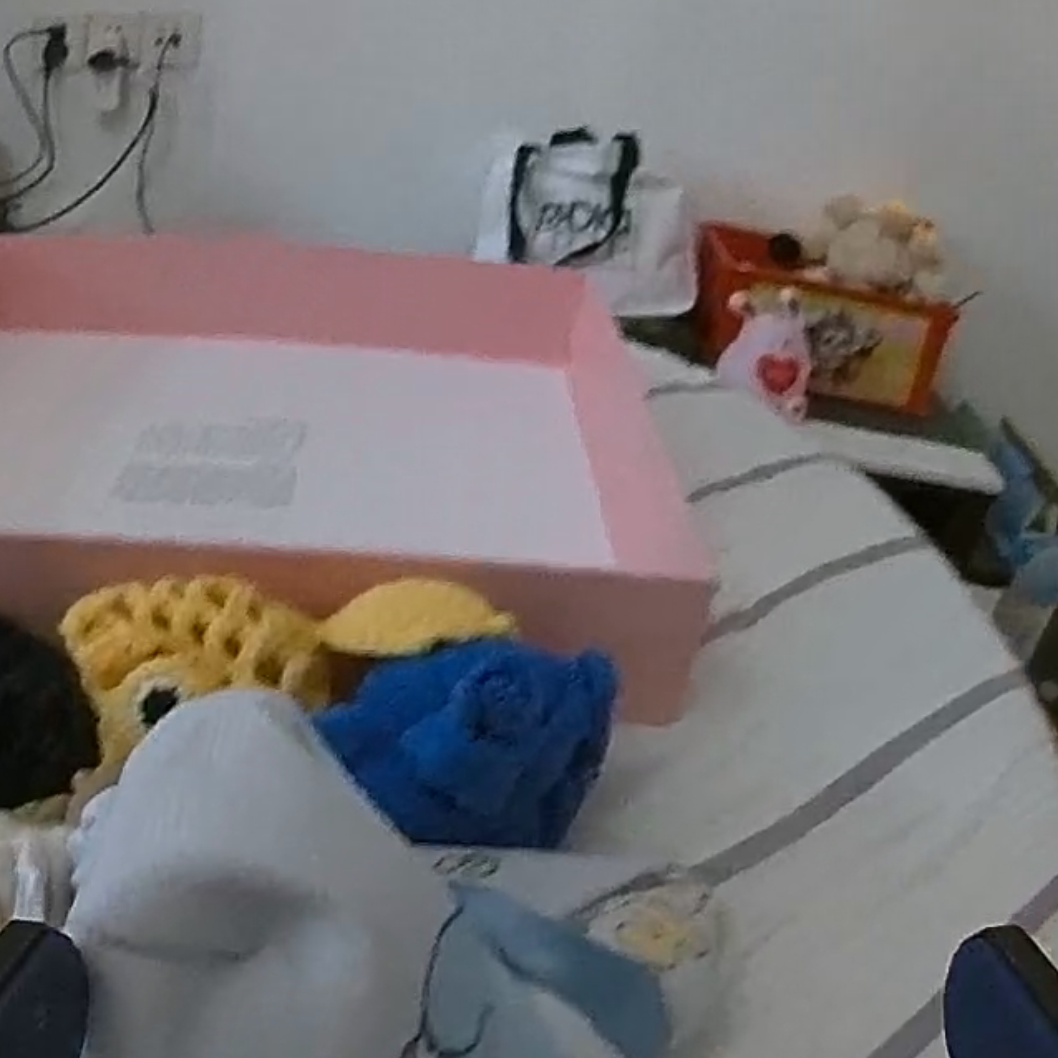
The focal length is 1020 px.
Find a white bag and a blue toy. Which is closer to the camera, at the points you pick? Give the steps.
White bag: at (571, 198), depth ≈ 123.7 cm
Blue toy: at (480, 745), depth ≈ 19.0 cm
Depths: 19.0 < 123.7
Closer: blue toy
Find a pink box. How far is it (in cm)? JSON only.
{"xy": [55, 423], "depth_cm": 36.1}
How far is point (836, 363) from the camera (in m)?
1.29
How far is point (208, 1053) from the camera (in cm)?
11.5
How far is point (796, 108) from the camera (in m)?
1.28
